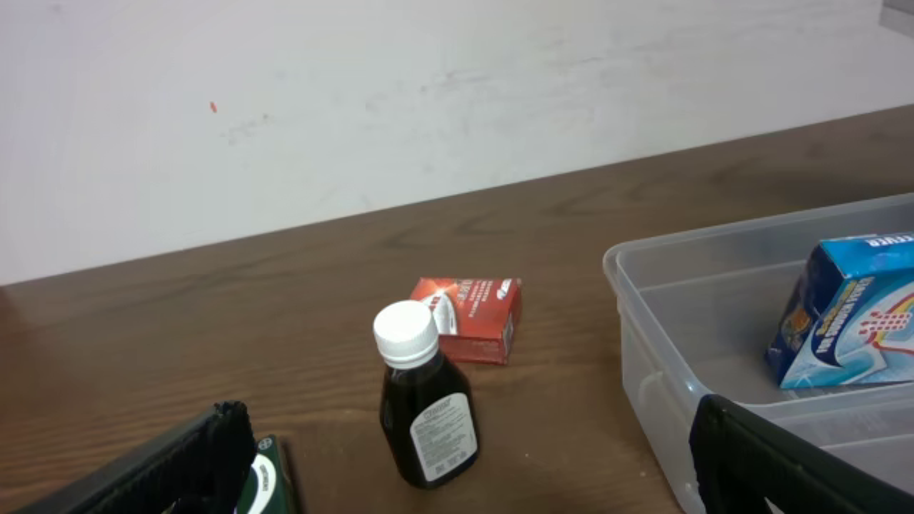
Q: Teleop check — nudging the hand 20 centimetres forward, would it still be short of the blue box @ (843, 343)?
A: no
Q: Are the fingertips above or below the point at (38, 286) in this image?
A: The fingertips appear below the point at (38, 286) in the image.
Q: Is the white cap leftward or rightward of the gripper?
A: Left, that's it.
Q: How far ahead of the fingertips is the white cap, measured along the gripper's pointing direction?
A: It's 11.4 centimetres.
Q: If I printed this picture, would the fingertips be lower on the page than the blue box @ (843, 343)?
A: Yes.
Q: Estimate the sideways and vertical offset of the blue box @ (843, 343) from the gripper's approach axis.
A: It's 20.6 centimetres right and 7.8 centimetres down.
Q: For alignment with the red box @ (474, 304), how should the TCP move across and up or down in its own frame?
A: Move 1.1 centimetres right and 11.4 centimetres down.
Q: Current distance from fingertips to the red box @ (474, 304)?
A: Around 25.5 centimetres, I'd say.
